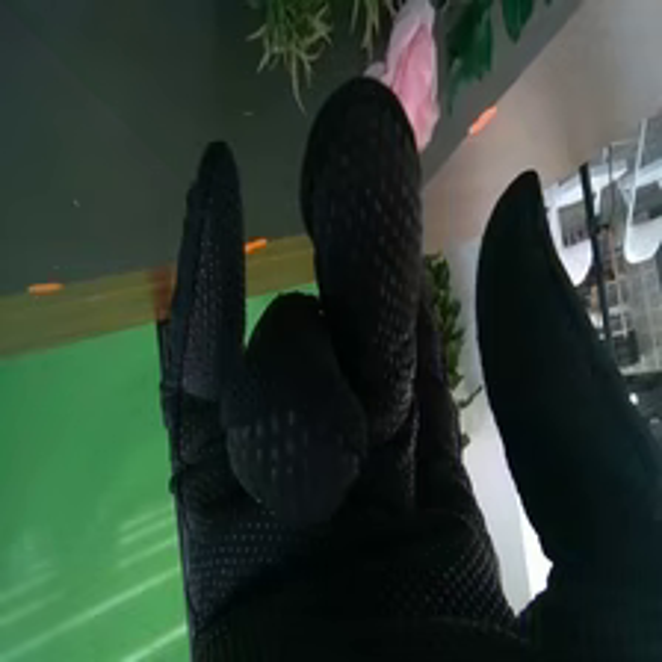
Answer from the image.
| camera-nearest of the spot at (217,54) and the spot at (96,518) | The spot at (217,54) |
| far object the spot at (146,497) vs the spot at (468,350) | The spot at (468,350) |
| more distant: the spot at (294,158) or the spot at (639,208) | The spot at (639,208) |
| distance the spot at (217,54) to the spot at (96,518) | 115.8 cm |
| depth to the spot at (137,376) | 107.5 cm |
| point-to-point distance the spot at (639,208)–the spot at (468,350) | 127.4 cm |
